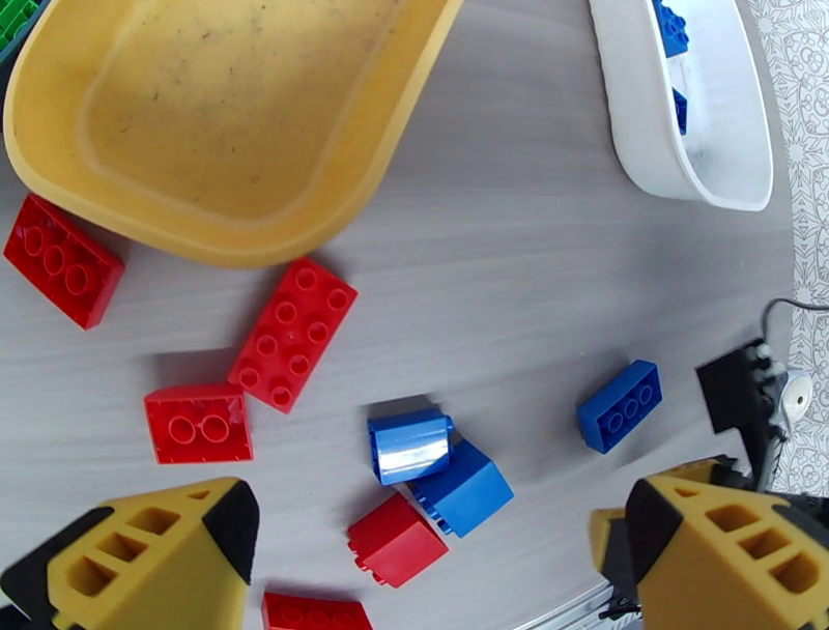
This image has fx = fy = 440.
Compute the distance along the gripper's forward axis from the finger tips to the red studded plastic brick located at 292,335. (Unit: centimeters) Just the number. 9.4
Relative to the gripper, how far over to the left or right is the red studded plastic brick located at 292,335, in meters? 0.059 left
